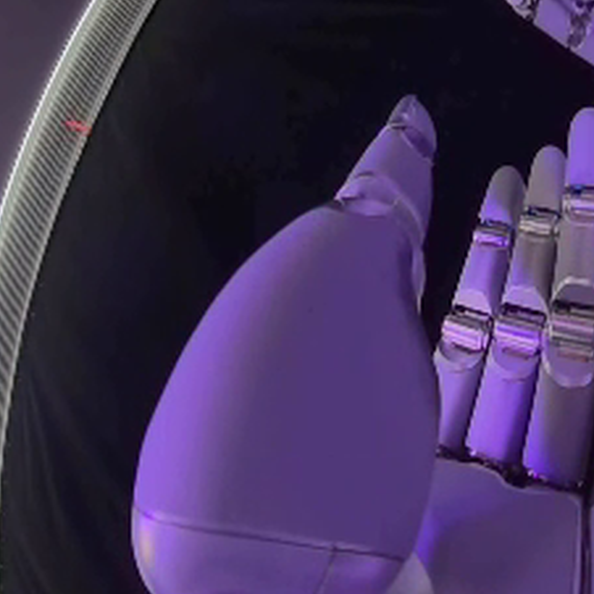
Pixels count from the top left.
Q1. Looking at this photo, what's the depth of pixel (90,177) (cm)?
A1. Approximately 117.2 centimeters.

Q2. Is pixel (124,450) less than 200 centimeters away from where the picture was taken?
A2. Yep.

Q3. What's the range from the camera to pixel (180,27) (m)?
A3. Approximately 1.096 meters.

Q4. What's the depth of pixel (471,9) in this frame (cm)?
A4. Approximately 59.8 centimeters.

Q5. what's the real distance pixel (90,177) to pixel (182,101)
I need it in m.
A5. Approximately 0.454 meters.

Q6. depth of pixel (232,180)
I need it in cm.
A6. Approximately 83.3 centimeters.

